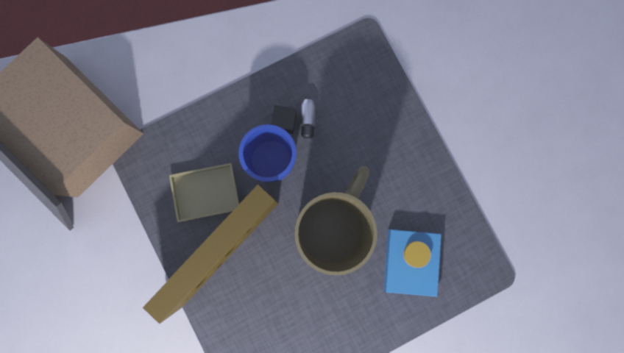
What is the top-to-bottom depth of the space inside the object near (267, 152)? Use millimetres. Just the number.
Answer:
53
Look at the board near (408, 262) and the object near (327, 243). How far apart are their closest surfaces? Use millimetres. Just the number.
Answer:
28
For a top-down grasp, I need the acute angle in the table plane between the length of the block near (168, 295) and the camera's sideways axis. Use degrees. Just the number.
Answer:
47
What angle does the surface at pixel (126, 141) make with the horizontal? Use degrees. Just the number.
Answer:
90
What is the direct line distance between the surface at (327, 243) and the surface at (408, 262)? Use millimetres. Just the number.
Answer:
89
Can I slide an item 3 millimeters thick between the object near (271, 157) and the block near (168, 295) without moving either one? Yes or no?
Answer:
yes
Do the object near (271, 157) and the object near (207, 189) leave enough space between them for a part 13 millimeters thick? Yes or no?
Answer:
yes
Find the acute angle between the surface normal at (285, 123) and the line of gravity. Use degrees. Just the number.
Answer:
0
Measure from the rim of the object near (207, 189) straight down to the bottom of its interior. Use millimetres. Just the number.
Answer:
8
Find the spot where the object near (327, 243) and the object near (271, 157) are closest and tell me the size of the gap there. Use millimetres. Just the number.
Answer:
37
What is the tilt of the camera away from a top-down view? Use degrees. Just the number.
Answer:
5
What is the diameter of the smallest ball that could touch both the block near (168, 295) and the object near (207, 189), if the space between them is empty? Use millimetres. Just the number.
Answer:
4
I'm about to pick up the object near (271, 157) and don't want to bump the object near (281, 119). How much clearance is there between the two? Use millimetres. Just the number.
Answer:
7
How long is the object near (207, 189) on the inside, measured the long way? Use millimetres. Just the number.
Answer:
65
